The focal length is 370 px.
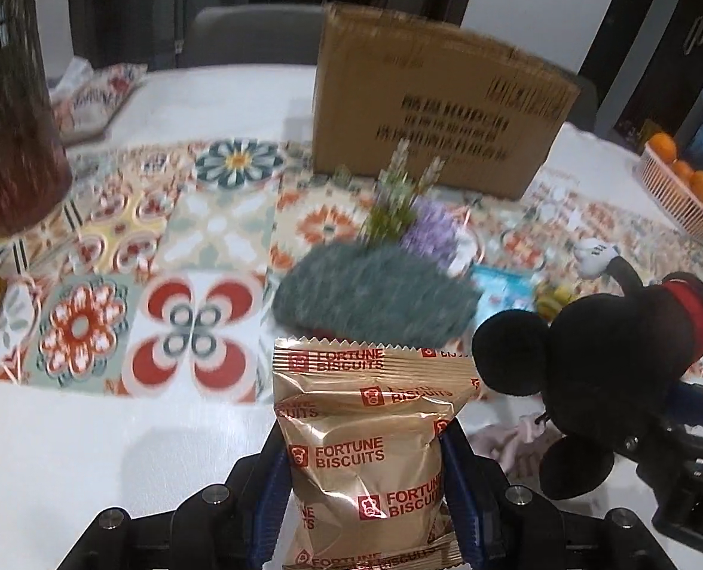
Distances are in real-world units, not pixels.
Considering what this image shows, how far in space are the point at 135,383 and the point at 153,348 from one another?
0.027 m

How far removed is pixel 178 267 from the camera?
10.08 inches

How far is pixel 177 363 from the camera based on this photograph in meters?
0.209

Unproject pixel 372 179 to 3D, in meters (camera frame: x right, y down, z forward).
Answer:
(0.020, -0.105, 0.355)

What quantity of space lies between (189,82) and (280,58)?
17.0 cm

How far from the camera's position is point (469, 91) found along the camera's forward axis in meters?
0.274

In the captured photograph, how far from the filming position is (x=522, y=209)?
0.373 metres

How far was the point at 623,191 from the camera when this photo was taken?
50.3 cm

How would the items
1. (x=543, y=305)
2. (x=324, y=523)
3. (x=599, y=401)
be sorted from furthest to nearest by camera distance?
(x=543, y=305) > (x=599, y=401) > (x=324, y=523)

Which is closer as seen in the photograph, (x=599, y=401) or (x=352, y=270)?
(x=599, y=401)

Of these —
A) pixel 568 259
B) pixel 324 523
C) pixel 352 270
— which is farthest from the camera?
pixel 568 259

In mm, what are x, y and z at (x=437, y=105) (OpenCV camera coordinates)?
(72, -158, 287)

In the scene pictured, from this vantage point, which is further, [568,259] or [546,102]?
[568,259]

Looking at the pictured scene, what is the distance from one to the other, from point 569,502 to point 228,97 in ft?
1.926

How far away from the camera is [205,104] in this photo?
1.430ft

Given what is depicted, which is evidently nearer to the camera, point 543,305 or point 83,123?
point 543,305

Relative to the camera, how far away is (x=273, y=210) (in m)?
0.306

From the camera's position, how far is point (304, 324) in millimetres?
193

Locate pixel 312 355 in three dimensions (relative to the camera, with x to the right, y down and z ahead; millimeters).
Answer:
(-11, 20, 101)

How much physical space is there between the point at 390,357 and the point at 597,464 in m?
0.102

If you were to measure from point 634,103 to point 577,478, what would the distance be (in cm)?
310.6

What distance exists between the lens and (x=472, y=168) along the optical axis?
1.126 ft

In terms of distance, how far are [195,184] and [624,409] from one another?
1.170 ft
